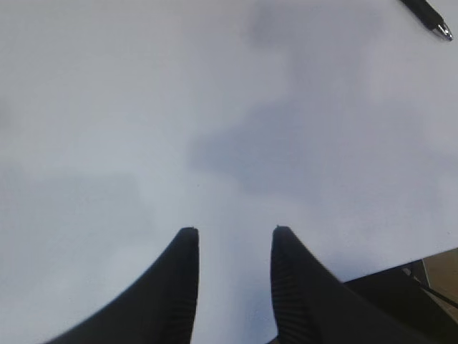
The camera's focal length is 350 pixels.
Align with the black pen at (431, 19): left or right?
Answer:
right
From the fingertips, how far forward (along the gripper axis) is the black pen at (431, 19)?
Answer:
7.5 in
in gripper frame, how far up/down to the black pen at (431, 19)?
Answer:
up by 3.0 in
